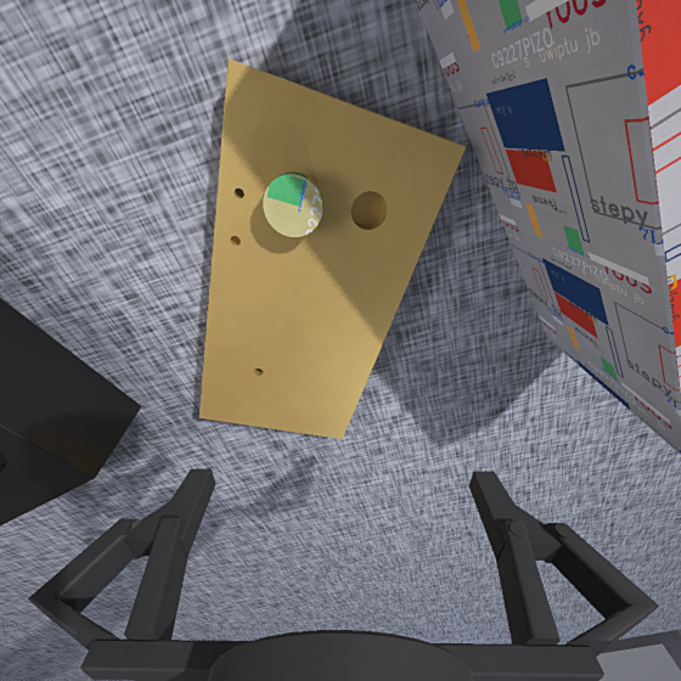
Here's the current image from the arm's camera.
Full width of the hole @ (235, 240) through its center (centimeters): 0.5 cm
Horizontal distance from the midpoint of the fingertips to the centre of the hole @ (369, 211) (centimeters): 8.9 cm
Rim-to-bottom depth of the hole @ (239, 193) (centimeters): 0.8 cm
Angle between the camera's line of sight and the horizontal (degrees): 57 deg
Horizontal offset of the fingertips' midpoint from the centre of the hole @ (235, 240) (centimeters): 8.8 cm
